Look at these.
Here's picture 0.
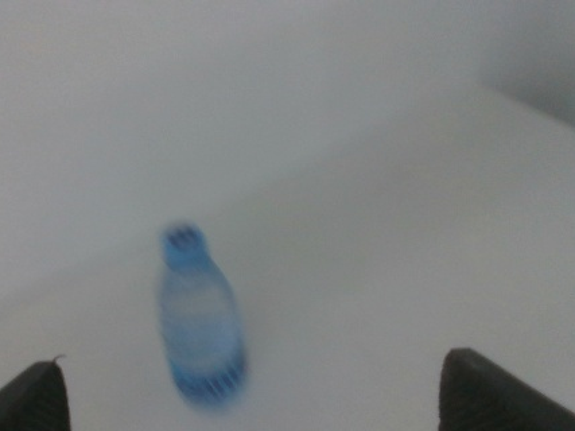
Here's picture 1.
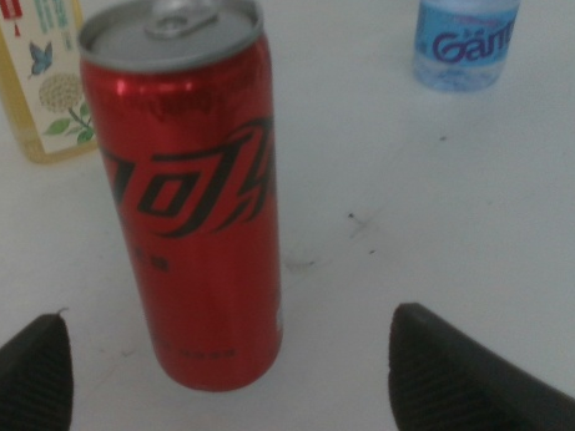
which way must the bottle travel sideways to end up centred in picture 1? left
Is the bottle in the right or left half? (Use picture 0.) left
